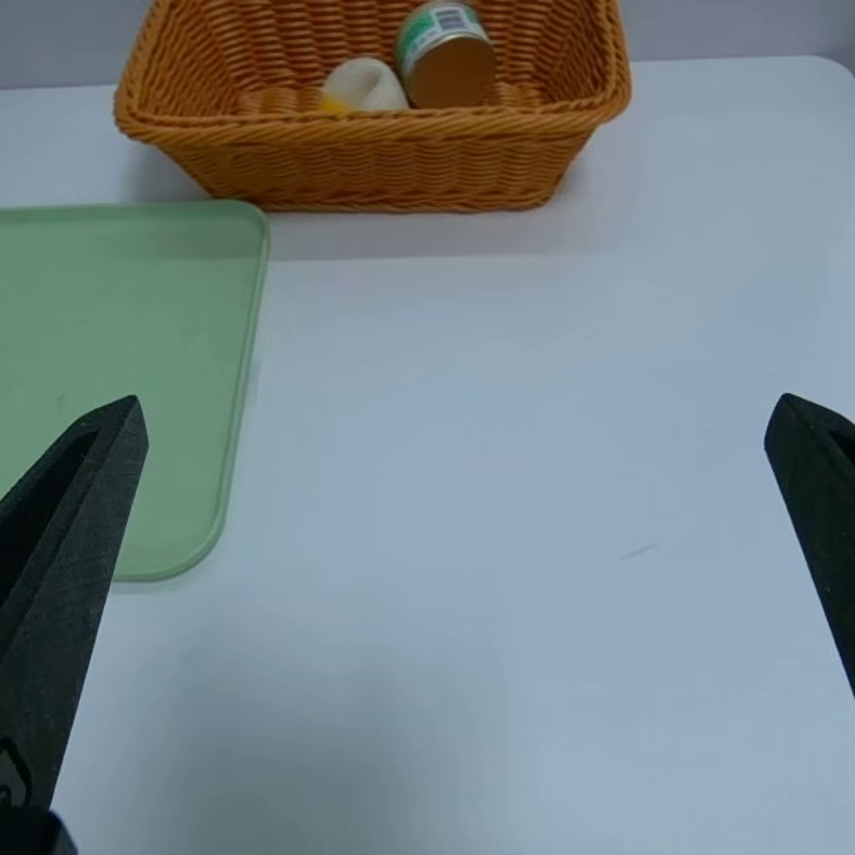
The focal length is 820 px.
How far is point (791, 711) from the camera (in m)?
0.335
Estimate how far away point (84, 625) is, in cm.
9.7
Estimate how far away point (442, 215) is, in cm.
52.3
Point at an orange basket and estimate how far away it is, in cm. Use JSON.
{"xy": [234, 58], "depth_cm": 58.3}
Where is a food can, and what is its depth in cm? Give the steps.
Location: (446, 48)
Edges: (396, 53), (494, 53)
Size in pixels = 494 - 396 = 98 px
Actual size: about 6.3 cm
Distance = focal length * actual size / size in pixels = 820 * 6.3 / 98 = 52.7 cm
